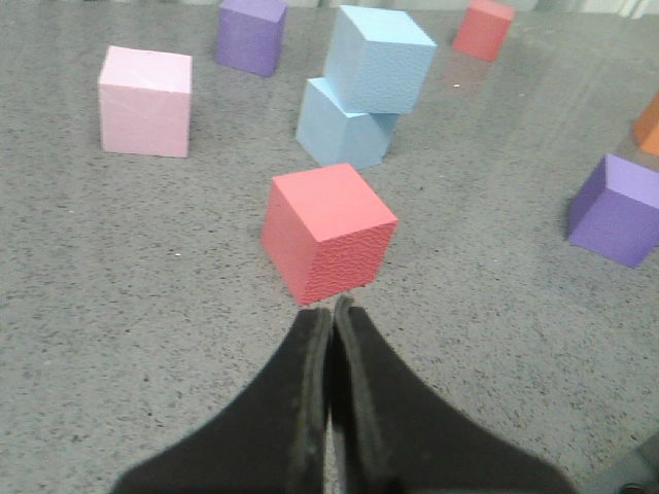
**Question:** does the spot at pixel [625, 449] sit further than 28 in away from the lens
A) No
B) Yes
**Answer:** A

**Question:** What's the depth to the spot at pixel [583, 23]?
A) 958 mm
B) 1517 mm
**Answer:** A

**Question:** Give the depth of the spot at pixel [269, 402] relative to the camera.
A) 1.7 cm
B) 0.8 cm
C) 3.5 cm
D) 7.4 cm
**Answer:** D

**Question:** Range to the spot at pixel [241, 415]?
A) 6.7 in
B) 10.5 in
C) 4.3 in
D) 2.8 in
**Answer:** D

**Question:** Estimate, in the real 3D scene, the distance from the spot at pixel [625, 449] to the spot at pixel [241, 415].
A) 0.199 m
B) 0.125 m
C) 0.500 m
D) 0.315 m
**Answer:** D

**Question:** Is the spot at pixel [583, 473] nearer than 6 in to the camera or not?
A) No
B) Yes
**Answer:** A

